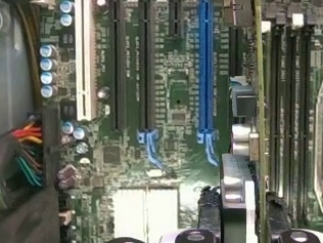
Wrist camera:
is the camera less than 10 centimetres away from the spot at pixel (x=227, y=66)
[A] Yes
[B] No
B
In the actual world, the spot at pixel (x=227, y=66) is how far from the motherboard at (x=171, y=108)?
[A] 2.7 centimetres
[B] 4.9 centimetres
B
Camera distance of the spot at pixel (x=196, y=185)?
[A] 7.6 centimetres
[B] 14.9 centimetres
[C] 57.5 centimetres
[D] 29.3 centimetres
D
